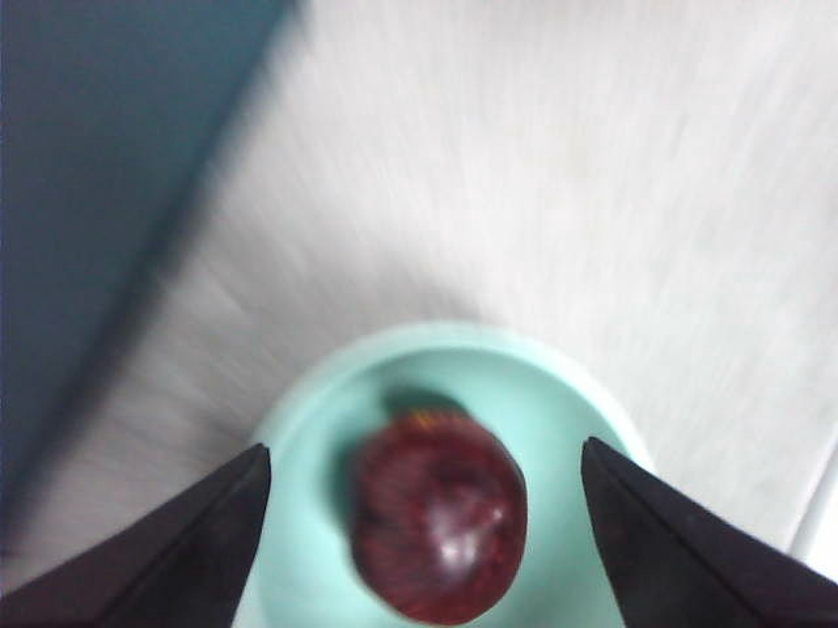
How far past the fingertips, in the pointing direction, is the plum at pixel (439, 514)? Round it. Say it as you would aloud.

one inch

